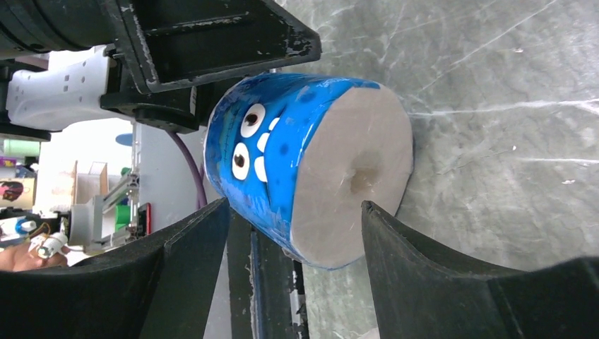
Operator: In gripper-forward terms, how far away is the blue cartoon-eyed paper towel roll at 309,143 from the tips?
A: 3 cm
B: 2 cm
Robot: B: 2 cm
